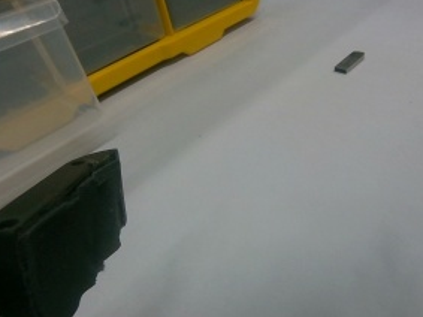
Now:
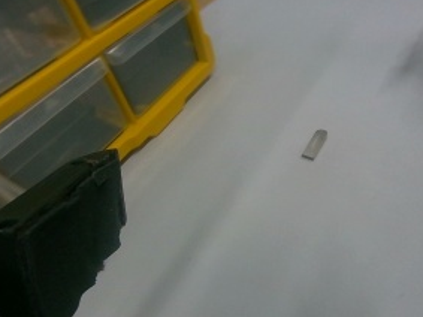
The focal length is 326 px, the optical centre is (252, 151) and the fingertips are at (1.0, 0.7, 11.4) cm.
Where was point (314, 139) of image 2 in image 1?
[350, 58]
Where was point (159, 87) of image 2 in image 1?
[200, 10]
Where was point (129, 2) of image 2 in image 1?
out of view
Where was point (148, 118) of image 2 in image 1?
[186, 32]
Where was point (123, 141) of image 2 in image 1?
[157, 46]
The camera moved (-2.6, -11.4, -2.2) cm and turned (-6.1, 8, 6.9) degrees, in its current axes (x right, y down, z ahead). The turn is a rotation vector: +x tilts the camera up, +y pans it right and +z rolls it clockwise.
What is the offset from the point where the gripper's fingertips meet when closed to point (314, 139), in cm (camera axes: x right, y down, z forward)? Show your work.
In image 1: (350, 58)
Lens distortion: small
Corrected for the turn = (350, 58) rotated by (6.1, -8, -6.9) degrees = (291, 14)
Disparity in y = 14 - 139 = -125 px
Pixels from centre = 14 - 151 = -137 px
Depth = (focal length · move down - pixels from centre · move ahead) / disparity = (326 · (-11.4) - (-137) · (-2.2)) / (-125) = (-3716.4 - 301.4) / (-125) = -4017.8 / (-125) = 32.1 cm
Right of the camera = (x - centre x) · depth / focal length = (314 - 252) · 32.1 / 326 = 6.1 cm
Down from the camera = (y - centre y) · depth / focal length = (139 - 151) · 32.1 / 326 = -1.2 cm
From the fingertips = (right, down, depth) - fingertips = (6.1, -1.2, 32.1) - (1.0, 0.7, 11.4) = (5.1, -1.9, 20.7) cm
Is that point where the fingertips would close? no
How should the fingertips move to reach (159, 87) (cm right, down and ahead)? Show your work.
In image 1: (200, 10)
Lens distortion: small
Corrected for the turn = (200, 10) rotated by (6.1, -8, -6.9) degrees = (127, -29)
Disparity in y = -29 - 87 = -116 px
Pixels from centre = -29 - 151 = -180 px
Depth = (focal length · move down - pixels from centre · move ahead) / disparity = (326 · (-11.4) - (-180) · (-2.2)) / (-116) = (-3716.4 - 396) / (-116) = -4112.4 / (-116) = 35.5 cm
Right of the camera = (x - centre x) · depth / focal length = (159 - 252) · 35.5 / 326 = -10.1 cm
Down from the camera = (y - centre y) · depth / focal length = (87 - 151) · 35.5 / 326 = -7.0 cm
From the fingertips = (right, down, depth) - fingertips = (-10.1, -7.0, 35.5) - (1.0, 0.7, 11.4) = (-11.1, -7.7, 24.1) cm
Is that point where the fingertips would close? no
